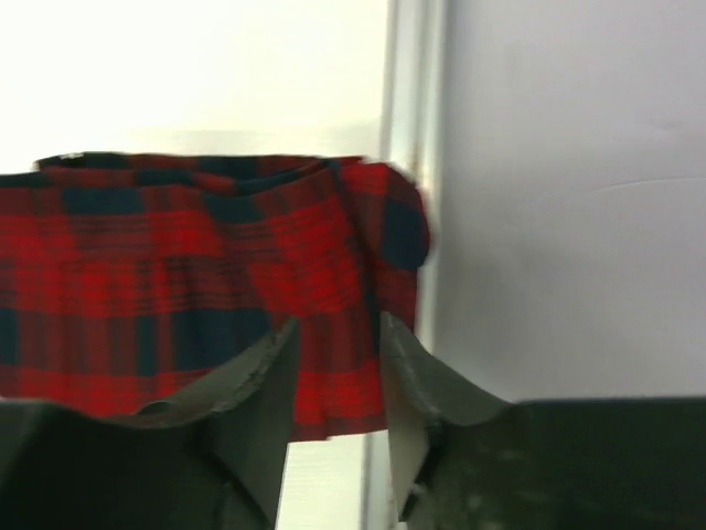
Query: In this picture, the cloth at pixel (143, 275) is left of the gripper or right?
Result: left
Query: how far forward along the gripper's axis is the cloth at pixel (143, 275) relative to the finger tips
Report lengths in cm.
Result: 7.9
